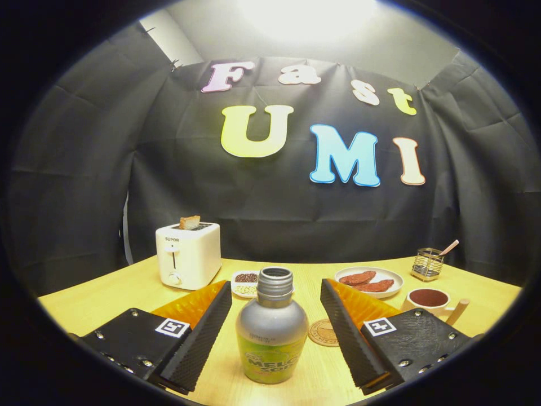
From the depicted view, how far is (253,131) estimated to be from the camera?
694mm

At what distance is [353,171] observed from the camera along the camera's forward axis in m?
0.684

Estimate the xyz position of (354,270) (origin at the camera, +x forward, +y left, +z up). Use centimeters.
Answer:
(47.5, -25.0, -23.0)

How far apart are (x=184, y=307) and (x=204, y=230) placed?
33.7 cm

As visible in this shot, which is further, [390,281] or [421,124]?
[421,124]

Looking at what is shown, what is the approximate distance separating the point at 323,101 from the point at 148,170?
2.840 feet

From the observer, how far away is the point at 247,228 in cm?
66.7

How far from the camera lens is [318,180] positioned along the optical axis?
0.675 meters

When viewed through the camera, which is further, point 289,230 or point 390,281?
point 289,230

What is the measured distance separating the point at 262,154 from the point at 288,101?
1.108ft

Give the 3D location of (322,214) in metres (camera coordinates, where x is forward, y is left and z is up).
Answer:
(0.668, -0.194, -0.048)

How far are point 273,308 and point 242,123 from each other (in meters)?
0.748

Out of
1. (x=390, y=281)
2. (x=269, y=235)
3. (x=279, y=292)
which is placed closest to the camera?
(x=279, y=292)

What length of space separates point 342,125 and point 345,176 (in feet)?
0.897

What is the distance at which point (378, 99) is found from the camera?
0.734m

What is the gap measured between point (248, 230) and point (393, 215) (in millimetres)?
613

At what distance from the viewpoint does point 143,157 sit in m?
0.676

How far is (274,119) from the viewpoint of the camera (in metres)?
0.698

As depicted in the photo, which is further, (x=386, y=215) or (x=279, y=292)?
(x=386, y=215)

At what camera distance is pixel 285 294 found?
0.120 m

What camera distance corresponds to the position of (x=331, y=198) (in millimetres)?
673

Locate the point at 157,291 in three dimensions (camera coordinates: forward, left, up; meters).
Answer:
(0.311, 0.257, -0.224)

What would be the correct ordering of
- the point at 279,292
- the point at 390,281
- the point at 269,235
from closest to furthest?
the point at 279,292 < the point at 390,281 < the point at 269,235
